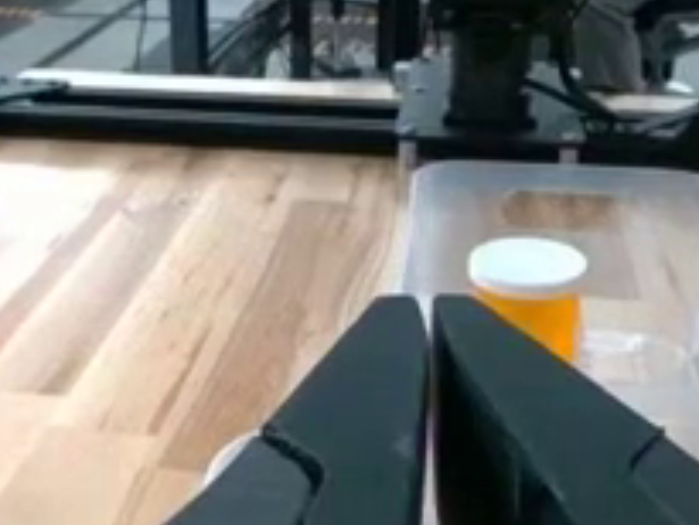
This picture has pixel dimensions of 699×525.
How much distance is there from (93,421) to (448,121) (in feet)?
1.312

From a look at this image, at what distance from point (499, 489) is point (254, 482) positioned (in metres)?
0.020

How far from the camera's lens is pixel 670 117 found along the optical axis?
2.569 feet

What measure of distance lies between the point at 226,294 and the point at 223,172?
0.193 metres

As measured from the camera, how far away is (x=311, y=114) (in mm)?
859

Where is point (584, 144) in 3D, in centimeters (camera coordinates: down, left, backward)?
(-8.3, -16.4, -76.8)

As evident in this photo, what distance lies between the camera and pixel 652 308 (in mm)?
581

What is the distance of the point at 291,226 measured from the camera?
671 millimetres

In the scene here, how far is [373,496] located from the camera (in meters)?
0.068

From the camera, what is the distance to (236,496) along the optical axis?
0.068 m

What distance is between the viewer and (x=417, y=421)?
0.080 meters

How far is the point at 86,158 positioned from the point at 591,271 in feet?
1.214

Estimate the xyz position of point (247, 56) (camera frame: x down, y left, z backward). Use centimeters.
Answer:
(-42.7, 21.1, -225.0)

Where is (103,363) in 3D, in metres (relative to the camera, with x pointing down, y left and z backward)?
(0.046, 0.114, -0.518)

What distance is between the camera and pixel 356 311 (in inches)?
22.52

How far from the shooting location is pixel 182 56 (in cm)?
199.3
